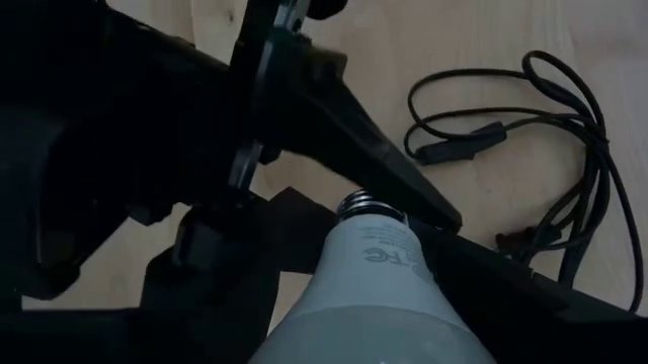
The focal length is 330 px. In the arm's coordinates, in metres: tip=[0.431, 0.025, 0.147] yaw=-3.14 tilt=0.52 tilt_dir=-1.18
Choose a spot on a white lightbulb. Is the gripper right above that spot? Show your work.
White lightbulb: at (377, 278)
Spot straight below the gripper: (356, 239)
Error right in the picture ≈ 0.009 m
Error up in the picture ≈ -0.006 m
Picture right, in the arm's axes = (cos(yaw), sin(yaw)) = (cos(-3.14), sin(-3.14)) = (-1.000, -0.002)
Picture up, in the arm's axes = (-sin(yaw), cos(yaw)) = (0.002, -1.000)
Move = error right · picture right + error up · picture up = 0.009 · (-1.000, -0.002) + (-0.006) · (0.002, -1.000) = (-0.009, 0.006) m
Goal = tip + move = (0.431, 0.025) + (-0.009, 0.006) = (0.422, 0.031) m
Length of the move = √((-0.009)² + 0.006²) = 0.011 m
Lined up (within 0.02 m)? 0.011 < 0.02, so yes
